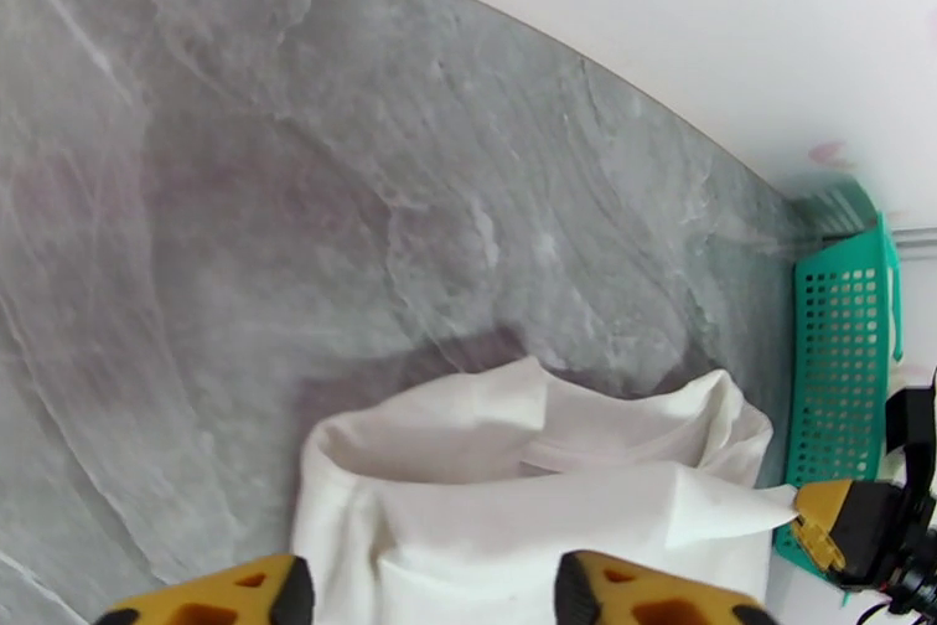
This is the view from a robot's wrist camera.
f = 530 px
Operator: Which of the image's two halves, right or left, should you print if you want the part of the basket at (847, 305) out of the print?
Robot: Left
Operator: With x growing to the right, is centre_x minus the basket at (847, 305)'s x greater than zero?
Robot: No
